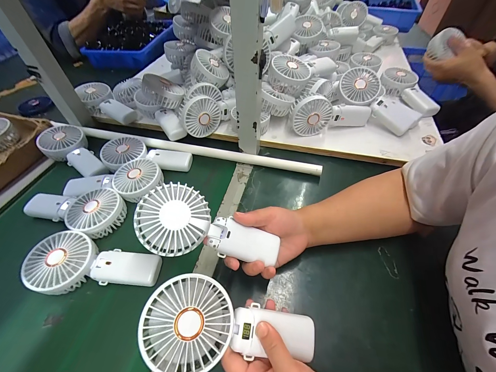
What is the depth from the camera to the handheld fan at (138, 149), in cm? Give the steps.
Edges: (99, 155), (192, 155)
Actual span across the line of sight: about 19.6 cm
Span in pixels = 192 - 99 = 93 px
Focal length: about 230 px
Depth = focal length * actual span / span in pixels = 230 * 19.6 / 93 = 48.5 cm
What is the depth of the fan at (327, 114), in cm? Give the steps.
Edges: (289, 124), (370, 108)
Actual span across the line of sight: about 18.2 cm
Span in pixels = sqrt((370 - 289)^2 + (124 - 108)^2) = 83 px
Depth = focal length * actual span / span in pixels = 230 * 18.2 / 83 = 50.4 cm
